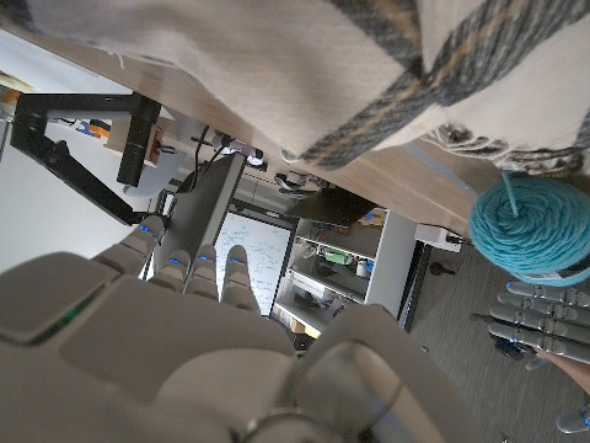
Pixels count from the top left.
Point column 392, row 272 appears at a camera distance of 2000 mm.
Relative to the camera, point column 12, row 252 sits at a depth of 1379 mm.
The camera sees point column 63, row 132 at a depth of 1404 mm.
Looking at point column 322, row 52 and point column 441, row 202, the one further back is point column 441, row 202.
The distance from the camera to point column 449, row 244 is 889 mm.
The depth at point column 326, row 211 is 934 mm.
